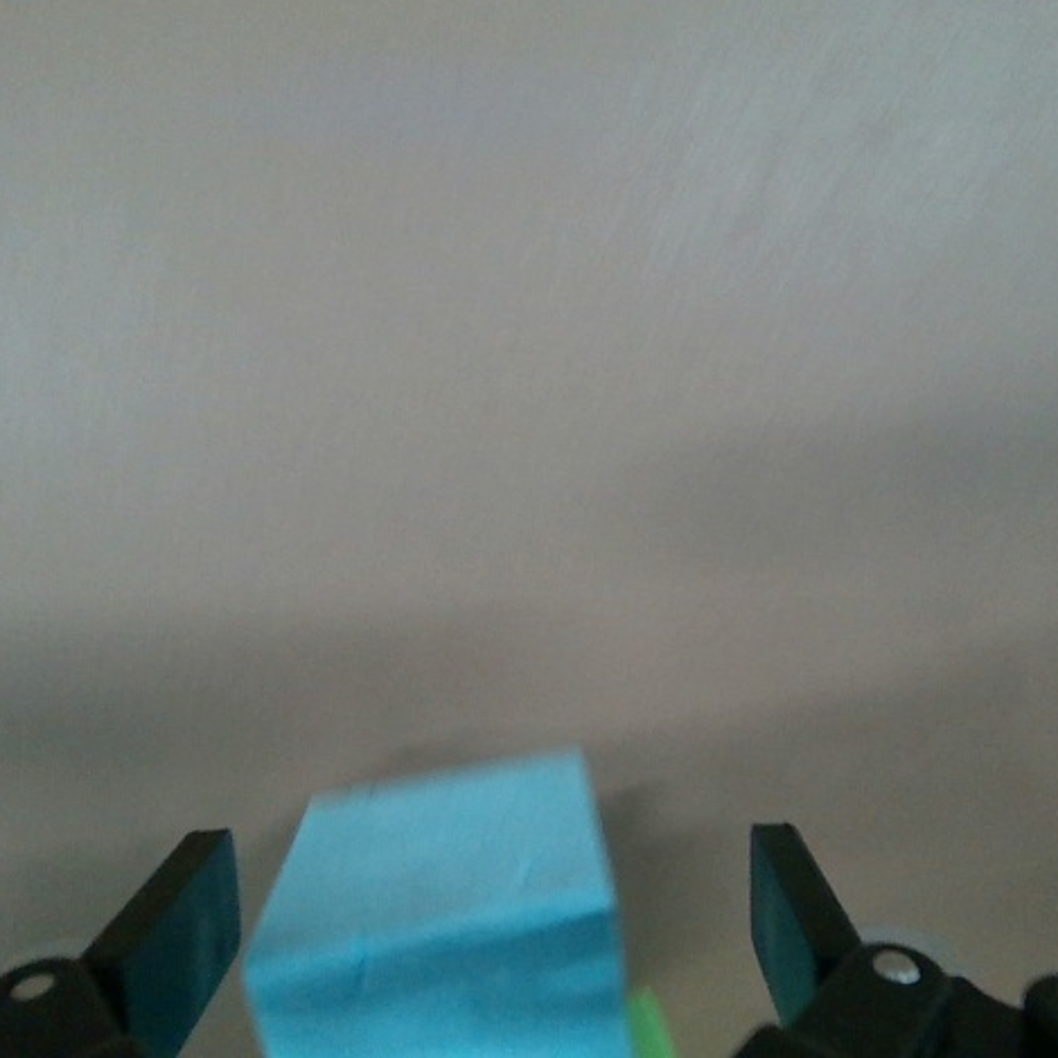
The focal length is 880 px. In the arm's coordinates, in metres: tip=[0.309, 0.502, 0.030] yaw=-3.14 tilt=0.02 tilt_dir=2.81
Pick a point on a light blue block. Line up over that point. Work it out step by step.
Light blue block: at (438, 901)
Going straight down, the gripper lands at: (498, 837)
Offset right in the picture: about -0.009 m
Offset up in the picture: about 0.002 m
Picture right, in the arm's axes = (cos(yaw), sin(yaw)) = (cos(-3.14), sin(-3.14)) = (-1.000, -0.002)
Picture up, in the arm's axes = (-sin(yaw), cos(yaw)) = (0.002, -1.000)
Move = offset right * picture right + offset up * picture up = -0.009 * (-1.000, -0.002) + 0.002 * (0.002, -1.000) = (0.009, -0.002) m
New position = tip + move = (0.309, 0.502) + (0.009, -0.002) = (0.318, 0.500) m
Length of the move = sqrt(0.009^2 + (-0.002)^2) = 0.009 m
Already lined up (within 0.02 m)? 0.009 < 0.02, so yes
